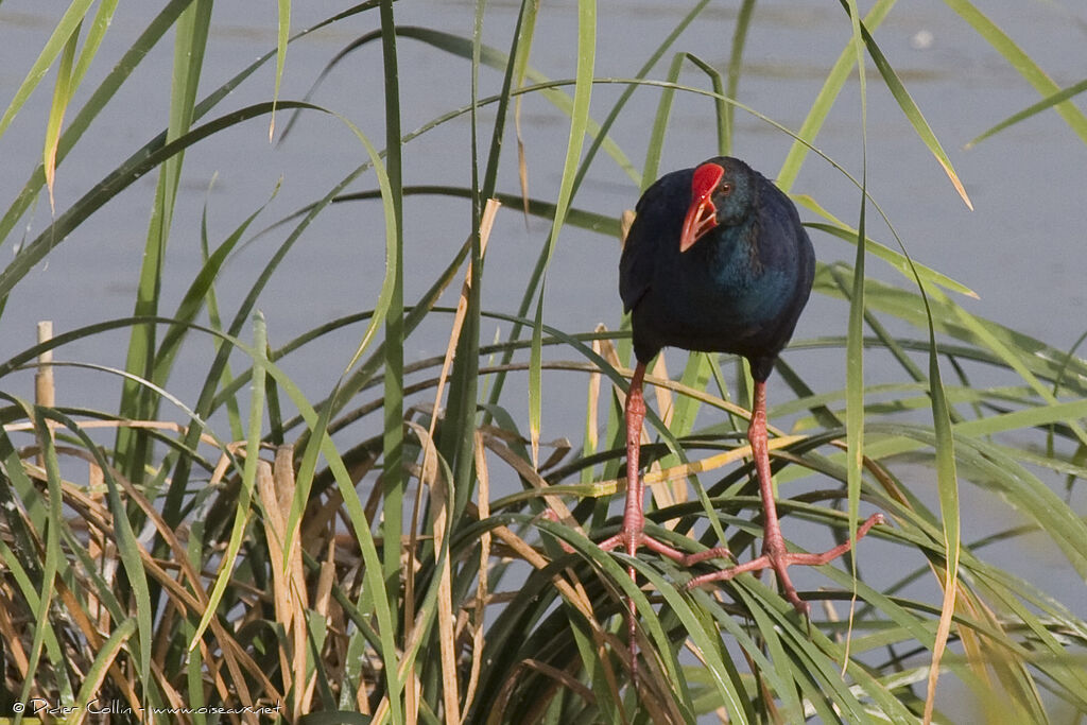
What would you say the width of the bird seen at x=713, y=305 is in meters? Around 0.12 meters
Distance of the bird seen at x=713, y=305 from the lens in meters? Around 1.60 meters
